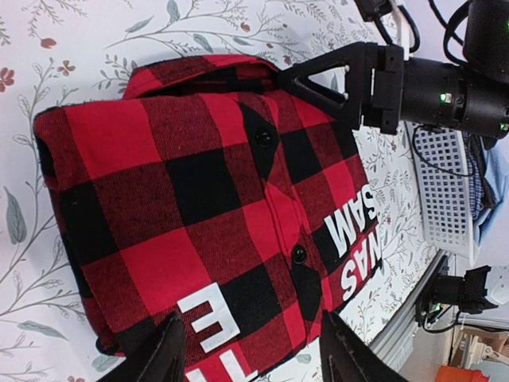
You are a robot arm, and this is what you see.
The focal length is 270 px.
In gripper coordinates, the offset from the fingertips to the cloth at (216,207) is two centimetres left, one centimetre up and seven centimetres forward.
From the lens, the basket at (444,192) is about thirty-seven centimetres away.
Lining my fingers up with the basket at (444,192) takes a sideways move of thirty-one centimetres right.
